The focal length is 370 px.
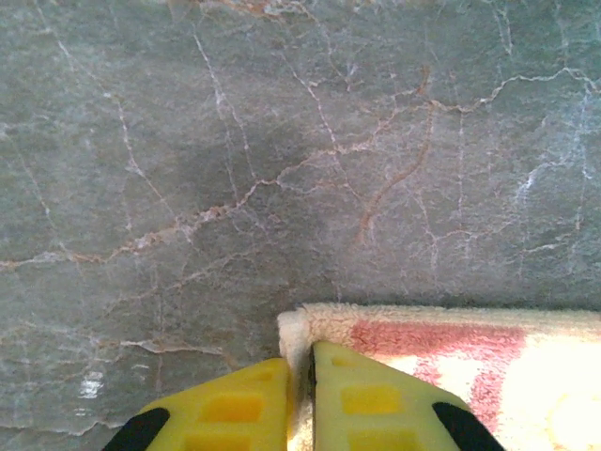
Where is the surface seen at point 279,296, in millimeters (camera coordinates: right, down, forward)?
(-4, 17, 92)

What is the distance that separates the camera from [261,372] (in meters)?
0.078

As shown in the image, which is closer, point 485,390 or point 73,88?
point 73,88

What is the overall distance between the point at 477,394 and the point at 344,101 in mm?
85

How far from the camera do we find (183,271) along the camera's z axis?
0.088m

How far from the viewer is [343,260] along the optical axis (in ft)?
0.305

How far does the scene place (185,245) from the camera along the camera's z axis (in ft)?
0.285

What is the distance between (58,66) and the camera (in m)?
0.078

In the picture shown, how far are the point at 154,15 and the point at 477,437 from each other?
9.9cm

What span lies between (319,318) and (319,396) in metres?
0.026

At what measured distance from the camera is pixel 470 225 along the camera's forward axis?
96 mm

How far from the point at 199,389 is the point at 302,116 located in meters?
0.063

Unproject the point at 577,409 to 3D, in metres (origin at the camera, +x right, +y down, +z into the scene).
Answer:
(0.079, 0.052, 0.104)

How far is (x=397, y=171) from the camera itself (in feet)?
0.301

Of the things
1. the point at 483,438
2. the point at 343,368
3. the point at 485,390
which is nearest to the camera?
the point at 483,438

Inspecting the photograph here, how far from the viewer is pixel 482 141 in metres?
0.094

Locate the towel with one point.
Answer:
(451, 352)

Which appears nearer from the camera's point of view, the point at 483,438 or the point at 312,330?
the point at 483,438
